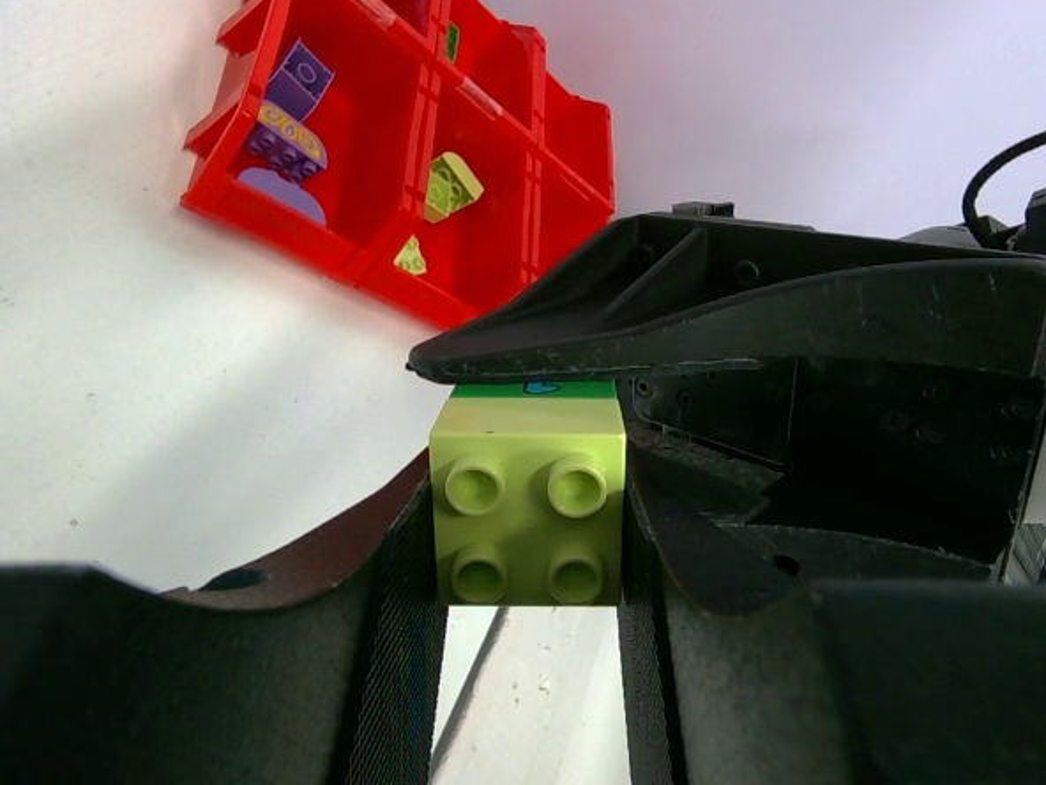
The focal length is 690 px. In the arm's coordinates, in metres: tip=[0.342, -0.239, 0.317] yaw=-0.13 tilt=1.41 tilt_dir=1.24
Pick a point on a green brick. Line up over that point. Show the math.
Green brick: pixel (530, 389)
Going straight down, the gripper lands at: (43, 565)
Offset right in the picture ≈ -0.017 m (measured parallel to the ground, though from here the point appears right of the landing spot)
Offset up in the picture ≈ 0.004 m
Picture right, in the arm's axes = (cos(yaw), sin(yaw)) = (cos(-0.13), sin(-0.13)) = (0.992, -0.130)
Picture up, in the arm's axes = (-sin(yaw), cos(yaw)) = (0.130, 0.992)
Move = offset right × picture right + offset up × picture up = -0.017 × (0.992, -0.130) + 0.004 × (0.130, 0.992) = (-0.016, 0.006) m
Goal = tip + move = (0.342, -0.239) + (-0.016, 0.006) = (0.326, -0.233) m
Distance to move = √((-0.016)² + 0.006²) = 0.017 m
Lined up to begin with (within 0.02 m)? 0.017 < 0.02, so yes
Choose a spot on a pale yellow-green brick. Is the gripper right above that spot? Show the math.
Pale yellow-green brick: pixel (530, 511)
Going straight down, the gripper lands at: (43, 565)
Offset right in the picture ≈ -0.027 m (measured parallel to the ground, though from here the point appears right of the landing spot)
Offset up in the picture ≈ -0.023 m (measured parallel to the ground, though from here the point appears above the landing spot)
Picture right, in the arm's axes = (cos(yaw), sin(yaw)) = (cos(-0.13), sin(-0.13)) = (0.992, -0.130)
Picture up, in the arm's axes = (-sin(yaw), cos(yaw)) = (0.130, 0.992)
Move = offset right × picture right + offset up × picture up = -0.027 × (0.992, -0.130) + (-0.023) × (0.130, 0.992) = (-0.030, -0.019) m
Goal = tip + move = (0.342, -0.239) + (-0.030, -0.019) = (0.312, -0.258) m
Distance to move = √((-0.030)² + (-0.019)²) = 0.036 m
Lined up (within 0.02 m)? 0.036 ≥ 0.02, so no
